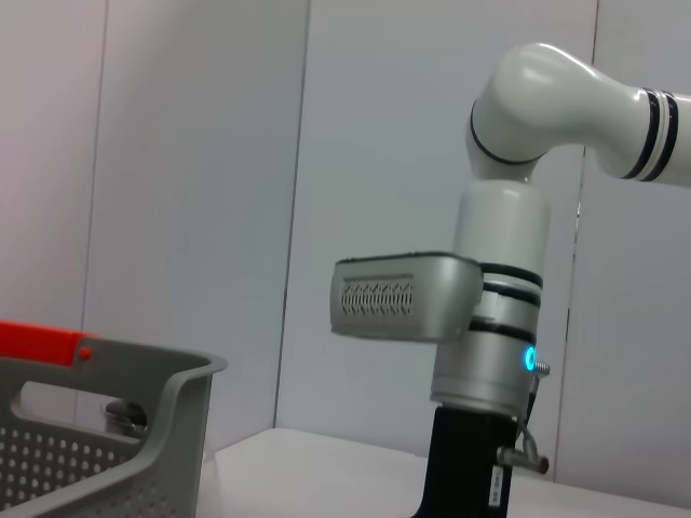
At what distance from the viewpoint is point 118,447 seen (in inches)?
16.85

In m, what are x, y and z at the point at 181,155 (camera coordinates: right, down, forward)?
(-0.172, -0.119, 0.723)

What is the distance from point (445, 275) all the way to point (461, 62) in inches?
22.88

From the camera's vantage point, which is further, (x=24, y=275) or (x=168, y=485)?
(x=24, y=275)

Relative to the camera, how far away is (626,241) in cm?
83.2

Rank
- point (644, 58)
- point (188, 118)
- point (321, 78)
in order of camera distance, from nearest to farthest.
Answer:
1. point (188, 118)
2. point (644, 58)
3. point (321, 78)

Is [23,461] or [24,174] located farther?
[24,174]

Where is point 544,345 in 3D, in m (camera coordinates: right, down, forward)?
(0.268, 0.107, 0.860)

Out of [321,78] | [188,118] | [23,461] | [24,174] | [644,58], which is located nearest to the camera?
[23,461]

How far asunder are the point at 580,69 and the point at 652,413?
1.779 feet

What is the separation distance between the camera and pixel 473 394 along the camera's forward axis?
417mm

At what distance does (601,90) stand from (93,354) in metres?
0.379

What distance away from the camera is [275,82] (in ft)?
2.940

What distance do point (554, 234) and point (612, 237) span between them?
0.069m

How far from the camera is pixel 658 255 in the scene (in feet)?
2.690

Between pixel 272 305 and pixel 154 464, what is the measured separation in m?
0.633

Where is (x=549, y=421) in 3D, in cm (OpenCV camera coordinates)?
(27.1, 20.4, 85.6)

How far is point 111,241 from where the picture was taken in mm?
637

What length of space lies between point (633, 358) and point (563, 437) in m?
0.133

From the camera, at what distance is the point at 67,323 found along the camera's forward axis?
595 millimetres

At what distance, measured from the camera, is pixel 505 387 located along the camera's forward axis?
0.418m

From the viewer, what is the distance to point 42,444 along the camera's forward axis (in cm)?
45.1

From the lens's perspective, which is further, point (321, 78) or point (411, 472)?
point (321, 78)
